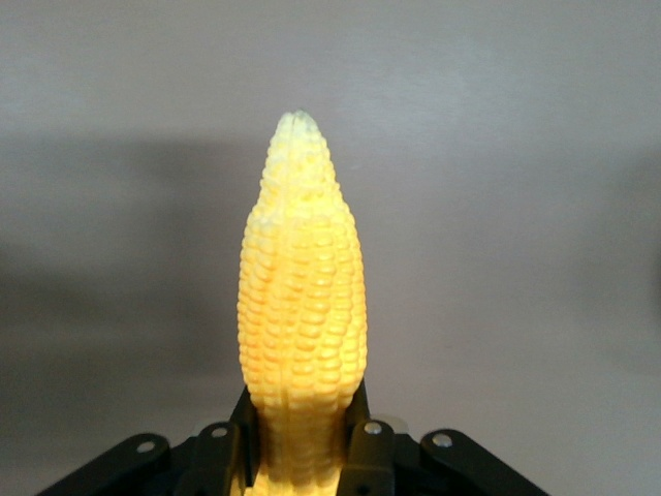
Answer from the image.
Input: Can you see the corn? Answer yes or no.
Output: Yes
